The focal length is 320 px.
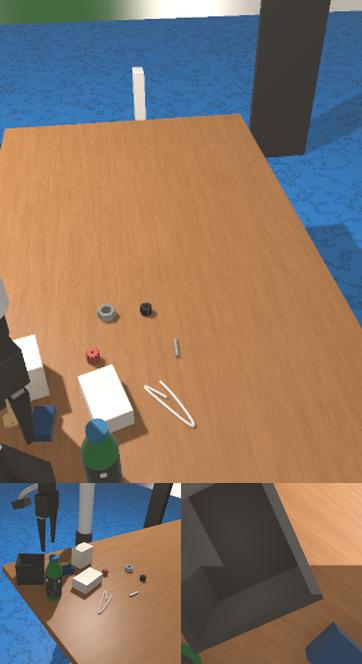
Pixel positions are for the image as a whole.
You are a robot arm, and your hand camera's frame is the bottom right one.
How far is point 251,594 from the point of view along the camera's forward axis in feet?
0.765

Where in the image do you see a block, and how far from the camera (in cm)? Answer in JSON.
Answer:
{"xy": [341, 659], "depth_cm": 24.8}

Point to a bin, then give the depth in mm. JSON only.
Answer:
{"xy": [218, 545], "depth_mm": 248}

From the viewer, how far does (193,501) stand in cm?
24.0

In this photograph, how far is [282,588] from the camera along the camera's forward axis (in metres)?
0.211

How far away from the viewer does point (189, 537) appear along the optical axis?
246 millimetres

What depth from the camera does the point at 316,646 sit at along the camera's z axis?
0.835ft
